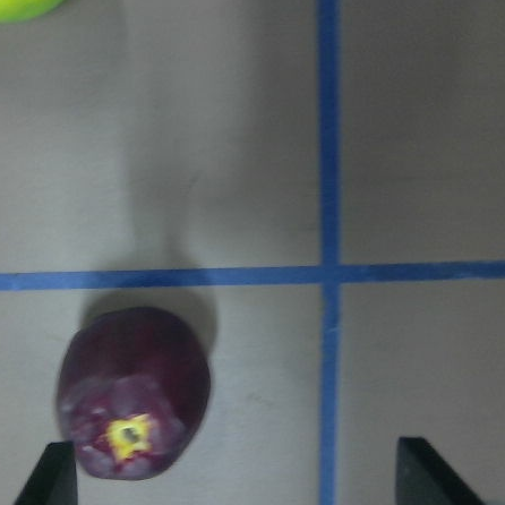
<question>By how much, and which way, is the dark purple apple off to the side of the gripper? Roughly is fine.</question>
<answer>Left by 38 mm.</answer>
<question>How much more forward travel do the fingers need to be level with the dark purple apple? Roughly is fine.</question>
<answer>64 mm.</answer>
